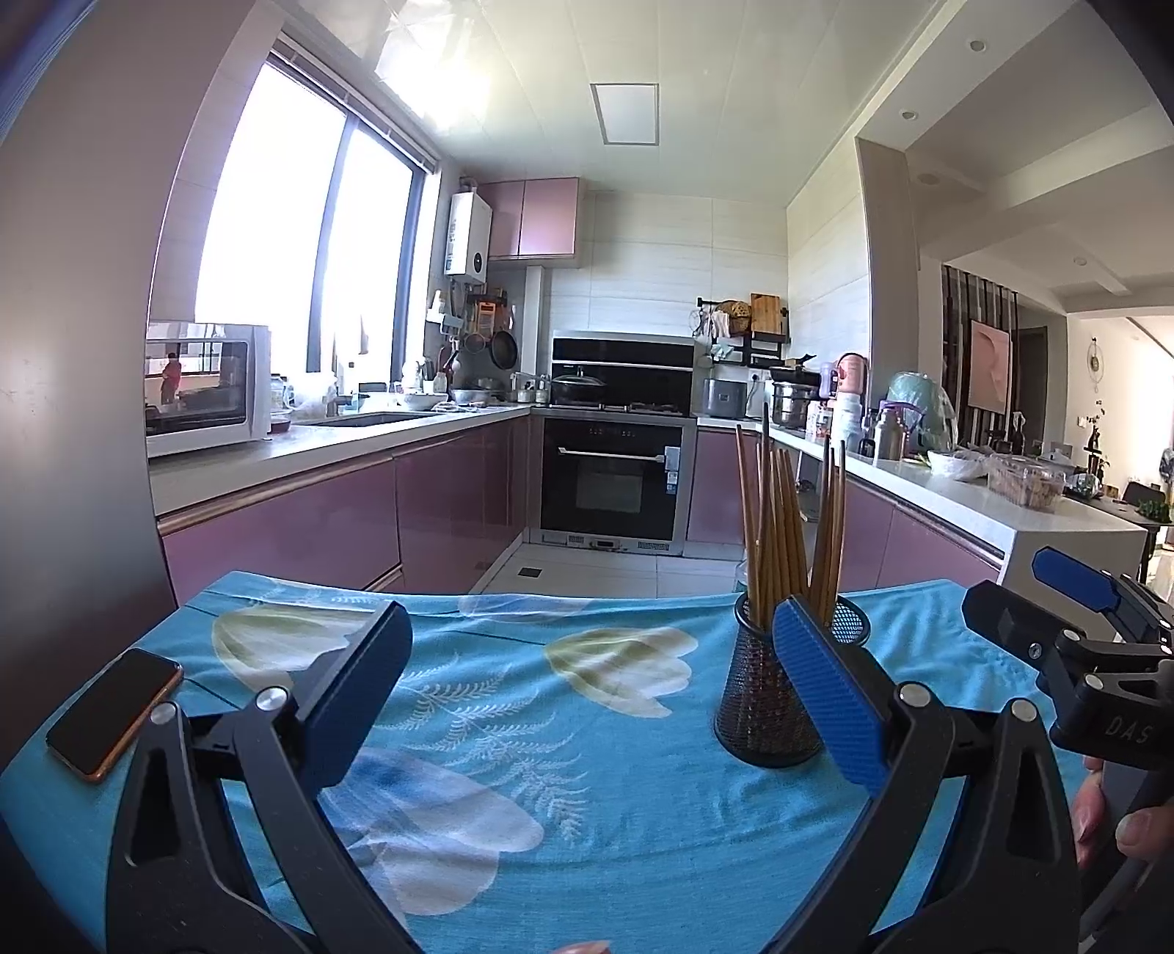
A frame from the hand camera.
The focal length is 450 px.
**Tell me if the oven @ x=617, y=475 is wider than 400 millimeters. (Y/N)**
Y

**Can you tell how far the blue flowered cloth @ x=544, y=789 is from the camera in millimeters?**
213 millimeters

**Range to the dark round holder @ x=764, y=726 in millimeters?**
233 millimeters

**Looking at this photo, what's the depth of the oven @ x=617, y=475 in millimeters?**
2471 millimeters

